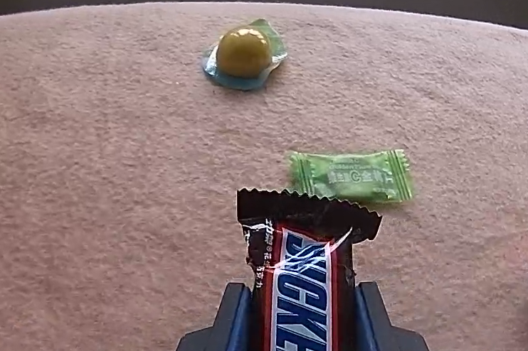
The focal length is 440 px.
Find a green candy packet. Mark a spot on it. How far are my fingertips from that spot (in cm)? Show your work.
Where the fingertips would meet: pixel (301, 297), depth ≈ 13.1 cm
Green candy packet: pixel (359, 177), depth ≈ 16.9 cm
Ahead = object depth − fingertip depth = 16.9 − 13.1 = 3.8 cm
Right of the fingertips ≈ 2.2 cm
Down from the fingertips ≈ -3.7 cm
Total distance = √(ahead² + right² + down²) = √(3.8² + 2.2² + (-3.7)²) = 5.7 cm
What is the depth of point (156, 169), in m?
0.159
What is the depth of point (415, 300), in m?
0.144
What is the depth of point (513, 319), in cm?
14.4
